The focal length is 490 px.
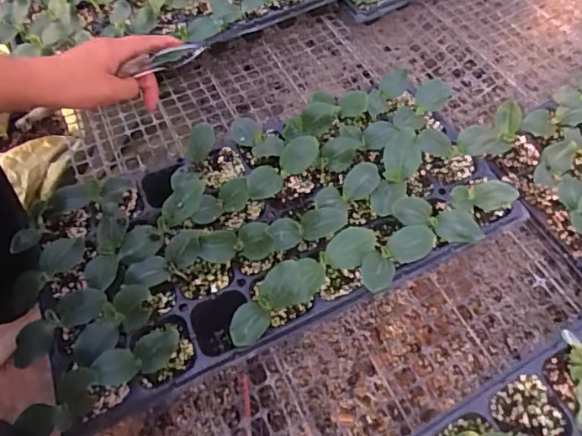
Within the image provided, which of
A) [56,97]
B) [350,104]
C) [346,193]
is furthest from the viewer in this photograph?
[350,104]

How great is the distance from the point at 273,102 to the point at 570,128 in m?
0.381

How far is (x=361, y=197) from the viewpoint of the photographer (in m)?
0.518

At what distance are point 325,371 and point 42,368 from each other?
0.403 metres

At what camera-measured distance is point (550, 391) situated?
431 millimetres

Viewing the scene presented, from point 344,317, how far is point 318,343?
5.4 cm

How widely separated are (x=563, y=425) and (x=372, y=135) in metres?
0.323

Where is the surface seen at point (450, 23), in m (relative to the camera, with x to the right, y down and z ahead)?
(0.264, -0.323, 0.780)

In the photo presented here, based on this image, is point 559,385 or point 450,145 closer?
point 559,385

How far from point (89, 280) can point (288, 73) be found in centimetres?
40.5

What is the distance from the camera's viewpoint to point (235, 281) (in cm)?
49.8

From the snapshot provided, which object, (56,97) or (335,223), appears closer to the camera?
(56,97)

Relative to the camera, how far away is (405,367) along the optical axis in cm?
71.9

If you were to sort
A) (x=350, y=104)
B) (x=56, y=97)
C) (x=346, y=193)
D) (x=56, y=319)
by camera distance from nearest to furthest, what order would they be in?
(x=56, y=97), (x=56, y=319), (x=346, y=193), (x=350, y=104)

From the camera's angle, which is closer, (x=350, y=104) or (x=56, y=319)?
(x=56, y=319)

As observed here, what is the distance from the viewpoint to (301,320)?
476 mm

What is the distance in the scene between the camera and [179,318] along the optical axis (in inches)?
18.84

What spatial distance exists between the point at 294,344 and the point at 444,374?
0.213 meters

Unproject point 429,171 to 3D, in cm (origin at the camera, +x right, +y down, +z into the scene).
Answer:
(15.9, -5.4, 55.7)

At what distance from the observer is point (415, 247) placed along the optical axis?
0.486 metres

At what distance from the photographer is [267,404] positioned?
1.601 feet

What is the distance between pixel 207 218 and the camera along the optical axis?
1.694 ft

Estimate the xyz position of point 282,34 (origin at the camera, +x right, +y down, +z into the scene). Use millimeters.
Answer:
(-14, -290, 746)
